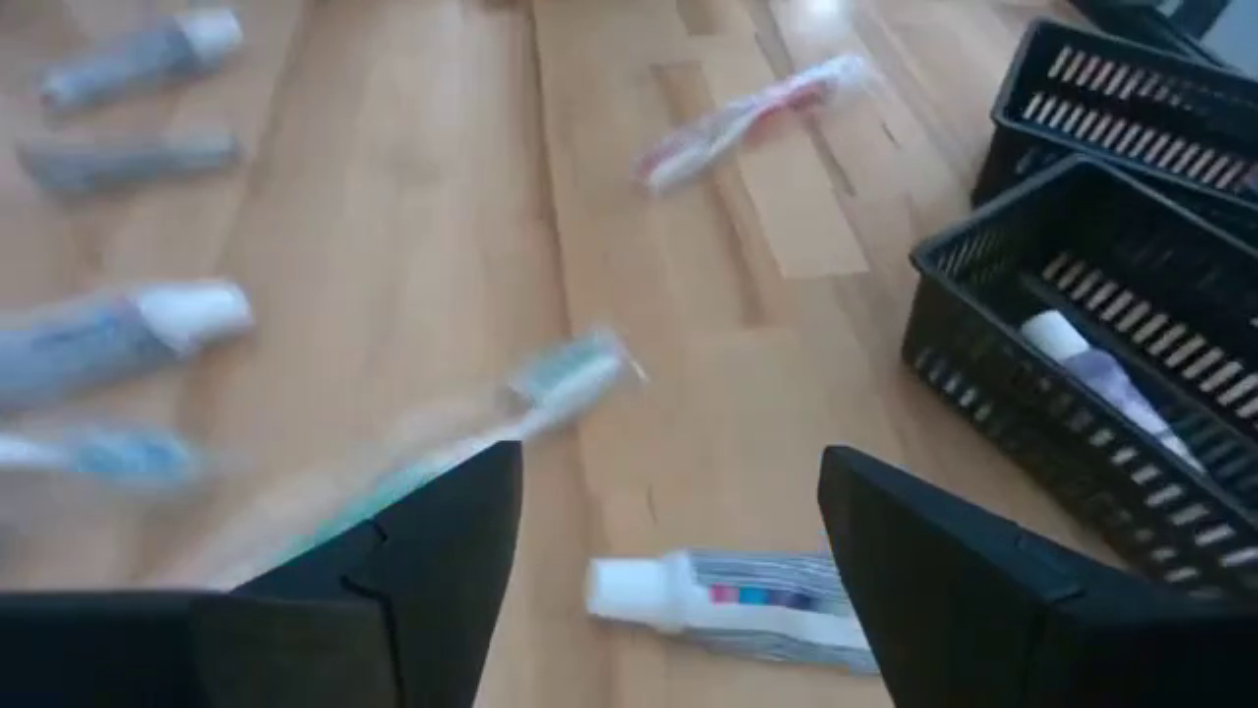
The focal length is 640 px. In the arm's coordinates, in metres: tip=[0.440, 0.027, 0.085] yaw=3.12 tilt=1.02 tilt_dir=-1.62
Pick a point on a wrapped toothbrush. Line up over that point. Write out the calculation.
Wrapped toothbrush: at (561, 378)
Going straight down, the gripper lands at: (647, 607)
Offset right in the image ≈ -0.029 m
Offset up in the image ≈ 0.076 m
Image right, in the arm's axes = (cos(yaw), sin(yaw)) = (cos(3.12), sin(3.12)) = (-1.000, 0.022)
Image up, in the arm's axes = (-sin(yaw), cos(yaw)) = (-0.022, -1.000)
Move = offset right * image right + offset up * image up = -0.029 * (-1.000, 0.022) + 0.076 * (-0.022, -1.000) = (0.027, -0.077) m
New position = tip + move = (0.440, 0.027) + (0.027, -0.077) = (0.467, -0.050) m
Distance to move = sqrt(0.027^2 + (-0.077)^2) = 0.082 m
Lined up already (within 0.02 m)? 0.082 >= 0.02, so no
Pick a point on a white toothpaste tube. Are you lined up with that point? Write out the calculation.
White toothpaste tube: at (728, 589)
Going straight down, the gripper lands at: (647, 607)
Offset right in the image ≈ 0.022 m
Offset up in the image ≈ 0.005 m
Image right, in the arm's axes = (cos(yaw), sin(yaw)) = (cos(3.12), sin(3.12)) = (-1.000, 0.022)
Image up, in the arm's axes = (-sin(yaw), cos(yaw)) = (-0.022, -1.000)
Move = offset right * image right + offset up * image up = 0.022 * (-1.000, 0.022) + 0.005 * (-0.022, -1.000) = (-0.022, -0.005) m
New position = tip + move = (0.440, 0.027) + (-0.022, -0.005) = (0.418, 0.022) m
Distance to move = sqrt((-0.022)^2 + (-0.005)^2) = 0.023 m
Lined up (within 0.02 m)? 0.023 >= 0.02, so no
